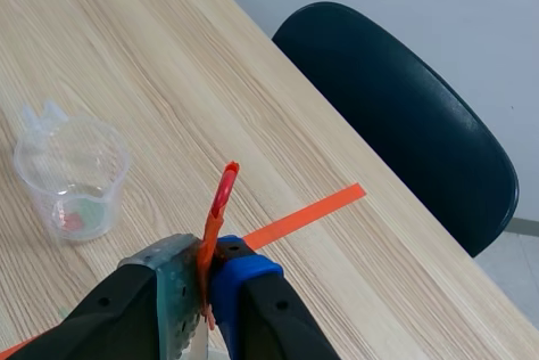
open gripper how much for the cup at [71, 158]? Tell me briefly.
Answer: Measured across, the cup at [71, 158] comes to 3.5 inches.
